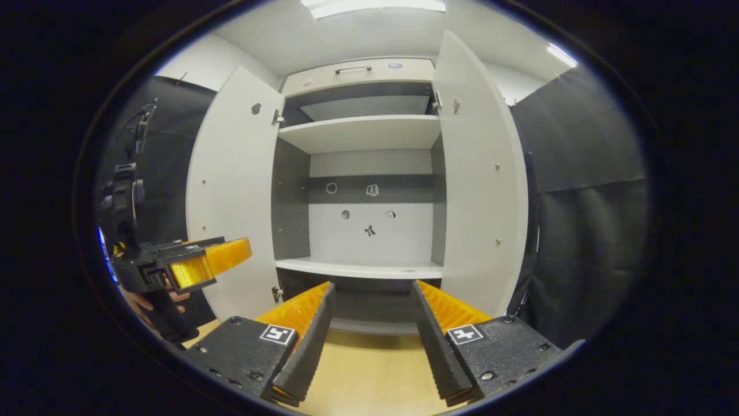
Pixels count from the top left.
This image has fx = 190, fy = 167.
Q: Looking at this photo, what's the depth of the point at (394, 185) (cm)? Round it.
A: 59 centimeters
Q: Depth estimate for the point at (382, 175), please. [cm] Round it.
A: 59 centimeters
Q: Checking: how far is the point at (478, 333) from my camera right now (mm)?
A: 60 millimeters
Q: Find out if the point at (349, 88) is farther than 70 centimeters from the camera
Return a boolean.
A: false
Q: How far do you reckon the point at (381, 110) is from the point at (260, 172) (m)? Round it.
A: 0.43 meters
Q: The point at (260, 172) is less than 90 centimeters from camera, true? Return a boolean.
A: true
